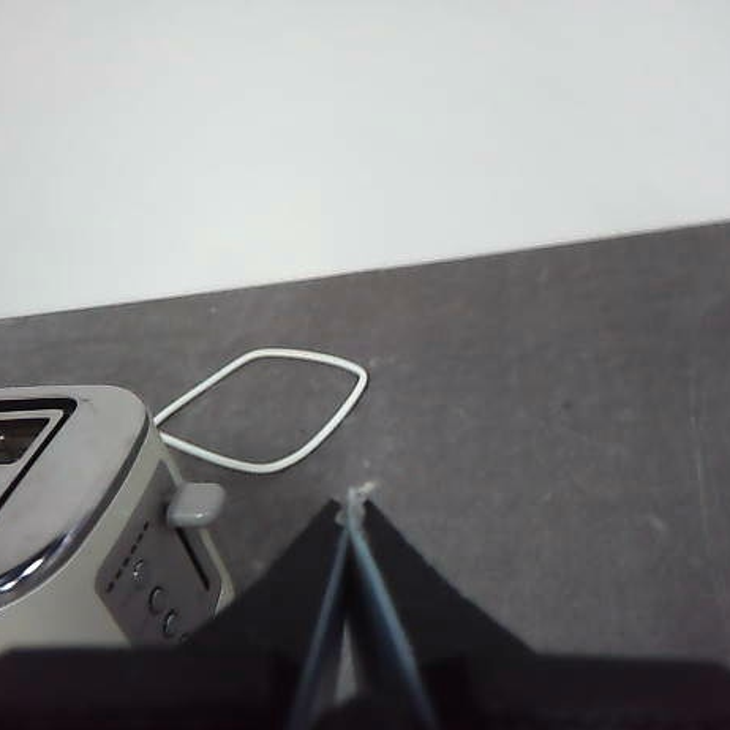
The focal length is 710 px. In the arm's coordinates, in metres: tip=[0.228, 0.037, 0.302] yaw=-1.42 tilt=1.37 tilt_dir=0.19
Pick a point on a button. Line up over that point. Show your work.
Button: pixel (157, 599)
Spot straight below the gripper: below the picture
Error right in the picture ≈ -0.140 m
Error up in the picture ≈ 0.150 m
Picture right, in the arm's axes = (cos(yaw), sin(yaw)) = (cos(-1.42), sin(-1.42)) = (0.150, -0.989)
Picture up, in the arm's axes = (-sin(yaw), cos(yaw)) = (0.989, 0.150)
Move = error right · picture right + error up · picture up = -0.140 · (0.150, -0.989) + 0.150 · (0.989, 0.150) = (0.127, 0.161) m
New position = tip + move = (0.228, 0.037) + (0.127, 0.161) = (0.355, 0.198) m
Length of the move = √(0.127² + 0.161²) = 0.205 m
Already lined up (within 0.02 m)? 0.205 ≥ 0.02, so no
